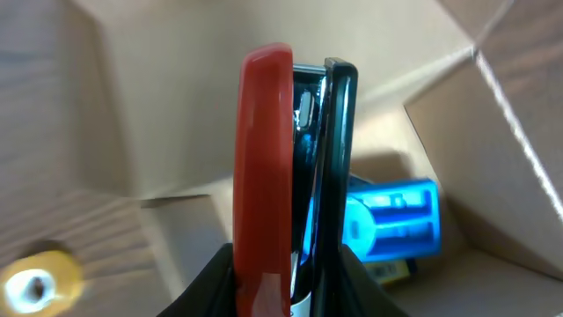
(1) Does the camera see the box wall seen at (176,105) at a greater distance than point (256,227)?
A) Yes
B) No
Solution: A
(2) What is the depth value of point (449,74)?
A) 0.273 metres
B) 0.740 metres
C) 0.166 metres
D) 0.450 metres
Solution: C
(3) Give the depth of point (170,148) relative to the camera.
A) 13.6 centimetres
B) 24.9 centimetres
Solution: B
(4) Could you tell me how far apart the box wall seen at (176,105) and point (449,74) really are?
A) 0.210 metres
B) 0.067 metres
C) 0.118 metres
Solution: A
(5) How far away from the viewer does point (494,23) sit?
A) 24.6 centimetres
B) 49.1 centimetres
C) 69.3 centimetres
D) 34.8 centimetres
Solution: A
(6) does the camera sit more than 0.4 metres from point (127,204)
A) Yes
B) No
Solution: B
